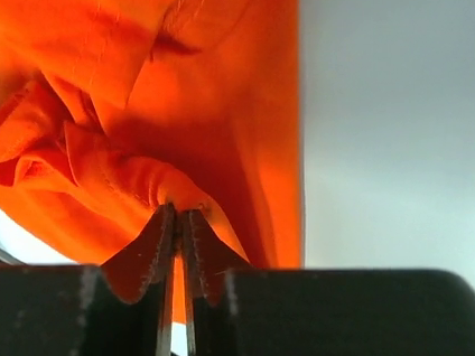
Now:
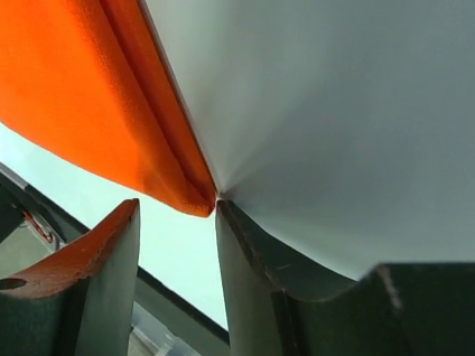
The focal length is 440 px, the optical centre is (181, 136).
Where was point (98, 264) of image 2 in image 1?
on the gripper
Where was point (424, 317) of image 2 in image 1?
on the gripper
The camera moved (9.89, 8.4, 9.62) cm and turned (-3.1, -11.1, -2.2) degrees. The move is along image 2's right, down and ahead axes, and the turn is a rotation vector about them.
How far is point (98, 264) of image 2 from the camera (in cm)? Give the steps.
In image 1: it moves with the camera, so can't triangulate
Depth ≈ 8.5 cm
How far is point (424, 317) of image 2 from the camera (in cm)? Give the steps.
In image 1: it moves with the camera, so can't triangulate
Depth ≈ 3.2 cm
